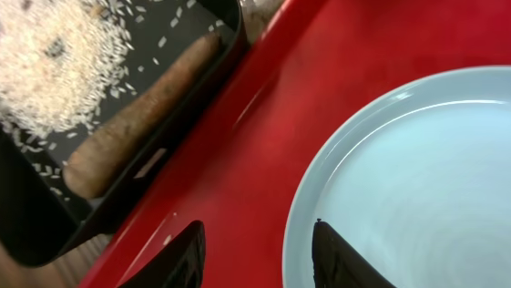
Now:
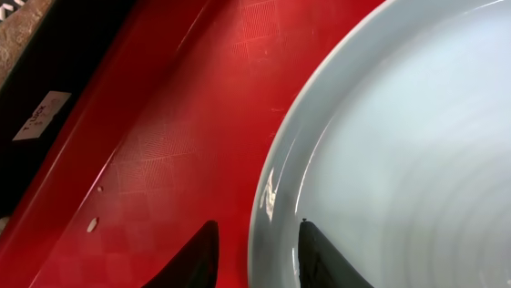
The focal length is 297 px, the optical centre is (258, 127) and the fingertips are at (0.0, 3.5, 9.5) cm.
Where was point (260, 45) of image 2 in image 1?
[289, 123]
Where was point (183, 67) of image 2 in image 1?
[239, 134]
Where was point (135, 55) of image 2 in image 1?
[211, 126]
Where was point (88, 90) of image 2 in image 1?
[180, 148]
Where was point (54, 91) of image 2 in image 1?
[162, 148]
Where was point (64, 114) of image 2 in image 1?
[161, 162]
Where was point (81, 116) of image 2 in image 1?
[172, 163]
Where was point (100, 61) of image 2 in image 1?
[188, 130]
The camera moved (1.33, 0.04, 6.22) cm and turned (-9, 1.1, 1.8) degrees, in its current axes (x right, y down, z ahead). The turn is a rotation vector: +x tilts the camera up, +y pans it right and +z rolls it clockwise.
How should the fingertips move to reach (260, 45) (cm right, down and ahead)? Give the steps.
Same point in image 1: (289, 123)
Lens distortion: small
Corrected for the turn = (289, 123) rotated by (9, -1.1, -1.8) degrees = (283, 75)
Shift in y = 75 - 45 = 30 px
Pixels from centre = 75 - 127 = -52 px
Depth = (focal length × move down - pixels from centre × move ahead) / shift = (297 × 0.04 - (-52) × 6.22) / 30 = (11.88 - (-323.44)) / 30 = 335.32 / 30 = 11.2 cm
Right of the camera = (x - centre x) × depth / focal length = (260 - 258) × 11.2 / 297 = 0.1 cm
Down from the camera = (y - centre y) × depth / focal length = (45 - 127) × 11.2 / 297 = -3.1 cm
Offset = (right, down, depth) - fingertips = (0.1, -3.1, 11.2) - (0.0, 3.5, 9.5) = (0.1, -6.6, 1.7) cm
Between the fingers? no
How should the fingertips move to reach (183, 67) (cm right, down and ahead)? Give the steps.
Same point in image 1: (239, 134)
Lens distortion: small
Corrected for the turn = (239, 134) rotated by (9, -1.1, -1.8) degrees = (233, 88)
Shift in x = 233 - 183 = 50 px
Pixels from centre = 233 - 258 = -25 px
Depth = (focal length × move right - pixels from centre × move ahead) / shift = (297 × 1.33 - (-25) × 6.22) / 50 = (395.01 - (-155.5)) / 50 = 550.51 / 50 = 11.0 cm
Right of the camera = (x - centre x) × depth / focal length = (183 - 258) × 11.0 / 297 = -2.8 cm
Down from the camera = (y - centre y) × depth / focal length = (67 - 127) × 11.0 / 297 = -2.2 cm
Offset = (right, down, depth) - fingertips = (-2.8, -2.2, 11.0) - (0.0, 3.5, 9.5) = (-2.8, -5.7, 1.5) cm
Between the fingers? no
